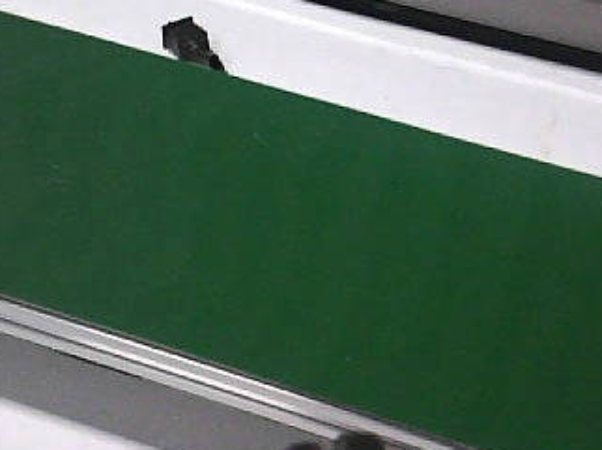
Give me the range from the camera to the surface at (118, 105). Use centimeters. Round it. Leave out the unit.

40

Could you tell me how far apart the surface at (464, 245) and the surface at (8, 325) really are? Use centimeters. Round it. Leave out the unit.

17

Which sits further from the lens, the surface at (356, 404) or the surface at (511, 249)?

surface at (511, 249)

